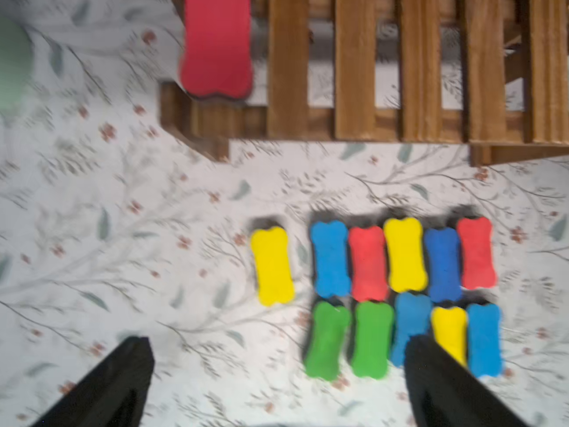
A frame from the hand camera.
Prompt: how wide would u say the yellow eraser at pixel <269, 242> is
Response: Maybe 3.3cm.

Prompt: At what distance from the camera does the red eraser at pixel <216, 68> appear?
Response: 14.9cm from the camera.

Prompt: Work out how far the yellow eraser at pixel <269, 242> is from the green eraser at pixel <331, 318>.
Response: I get 9.4cm.

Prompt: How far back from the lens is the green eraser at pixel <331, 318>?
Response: That's 29.7cm.

